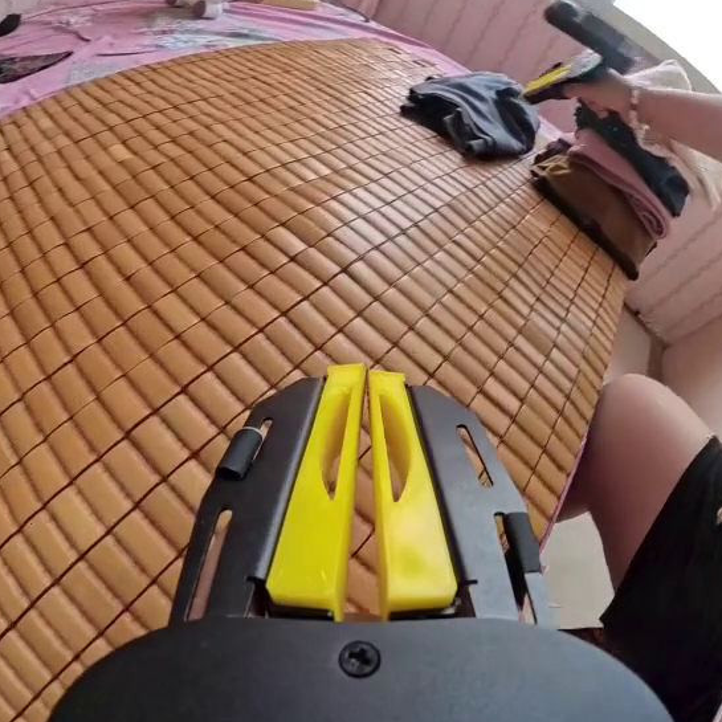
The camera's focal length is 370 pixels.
### Range to the surface at (668, 431)?
About 28.1cm.

### Range to the surface at (235, 309)?
About 26.7cm.

### Range to the surface at (111, 220)?
About 27.5cm.

### Range to the surface at (648, 423)?
About 29.8cm.

### Range to the surface at (98, 156)?
About 30.7cm.

### Range to the surface at (554, 667)?
About 4.1cm.

### I'd like to know the distance between the surface at (235, 309) and the surface at (648, 423).
About 38.9cm.

